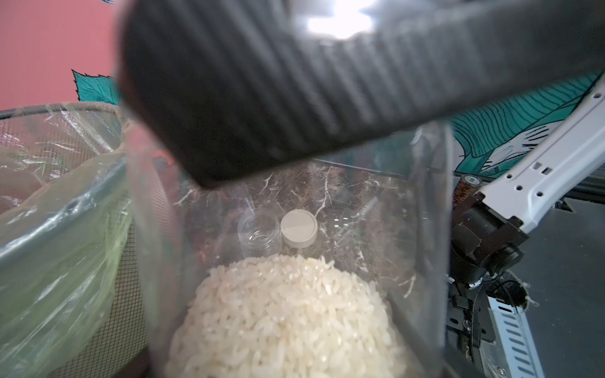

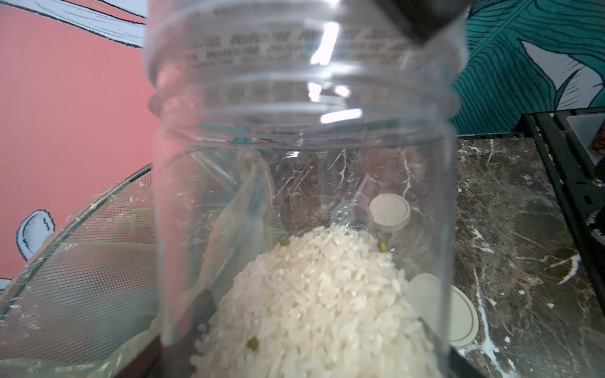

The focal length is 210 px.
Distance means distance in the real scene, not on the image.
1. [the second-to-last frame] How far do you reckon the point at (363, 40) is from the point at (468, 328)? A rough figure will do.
Around 440 mm
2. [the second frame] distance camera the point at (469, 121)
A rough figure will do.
Around 559 mm
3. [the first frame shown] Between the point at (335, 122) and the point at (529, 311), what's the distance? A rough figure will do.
Around 514 mm
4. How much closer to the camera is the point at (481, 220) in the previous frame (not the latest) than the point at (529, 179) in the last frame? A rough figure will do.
99 mm
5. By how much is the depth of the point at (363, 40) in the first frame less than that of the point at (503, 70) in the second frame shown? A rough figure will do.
442 mm
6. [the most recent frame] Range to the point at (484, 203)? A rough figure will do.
Around 394 mm
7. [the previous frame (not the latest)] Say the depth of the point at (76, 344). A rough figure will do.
Around 143 mm
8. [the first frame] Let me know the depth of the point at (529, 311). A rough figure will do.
Around 333 mm
